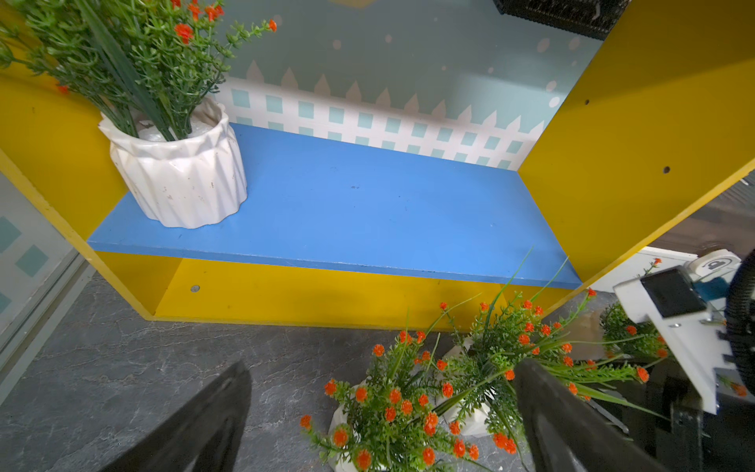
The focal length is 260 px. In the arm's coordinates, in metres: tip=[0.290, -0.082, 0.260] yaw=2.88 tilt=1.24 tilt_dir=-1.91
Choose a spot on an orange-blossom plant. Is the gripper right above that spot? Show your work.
Orange-blossom plant: pixel (391, 435)
Going straight down, the gripper lands at: (348, 427)
Offset right in the image ≈ 0.029 m
Offset up in the image ≈ -0.003 m
Image right, in the arm's axes = (cos(yaw), sin(yaw)) = (cos(2.88), sin(2.88)) = (-0.966, 0.259)
Image up, in the arm's axes = (-sin(yaw), cos(yaw)) = (-0.259, -0.966)
Move = offset right × image right + offset up × image up = 0.029 × (-0.966, 0.259) + (-0.003) × (-0.259, -0.966) = (-0.027, 0.010) m
New position = tip + move = (0.290, -0.082) + (-0.027, 0.010) = (0.263, -0.072) m
Length of the move = √((-0.027)² + 0.010²) = 0.029 m
Lined up (within 0.02 m)? 0.029 ≥ 0.02, so no
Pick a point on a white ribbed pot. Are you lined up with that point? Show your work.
White ribbed pot: pixel (185, 177)
Going straight down, the gripper lands at: (348, 427)
Offset right in the image ≈ -0.144 m
Offset up in the image ≈ 0.140 m
Image right, in the arm's axes = (cos(yaw), sin(yaw)) = (cos(2.88), sin(2.88)) = (-0.966, 0.259)
Image up, in the arm's axes = (-sin(yaw), cos(yaw)) = (-0.259, -0.966)
Move = offset right × image right + offset up × image up = -0.144 × (-0.966, 0.259) + 0.140 × (-0.259, -0.966) = (0.103, -0.173) m
New position = tip + move = (0.290, -0.082) + (0.103, -0.173) = (0.393, -0.255) m
Length of the move = √(0.103² + (-0.173)²) = 0.201 m
Lined up (within 0.02 m)? 0.201 ≥ 0.02, so no
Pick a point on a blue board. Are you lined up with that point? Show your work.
Blue board: pixel (344, 207)
Going straight down, the gripper lands at: (348, 427)
Offset right in the image ≈ -0.018 m
Offset up in the image ≈ 0.195 m
Image right, in the arm's axes = (cos(yaw), sin(yaw)) = (cos(2.88), sin(2.88)) = (-0.966, 0.259)
Image up, in the arm's axes = (-sin(yaw), cos(yaw)) = (-0.259, -0.966)
Move = offset right × image right + offset up × image up = -0.018 × (-0.966, 0.259) + 0.195 × (-0.259, -0.966) = (-0.033, -0.193) m
New position = tip + move = (0.290, -0.082) + (-0.033, -0.193) = (0.257, -0.275) m
Length of the move = √((-0.033)² + (-0.193)²) = 0.196 m
Lined up (within 0.02 m)? 0.196 ≥ 0.02, so no
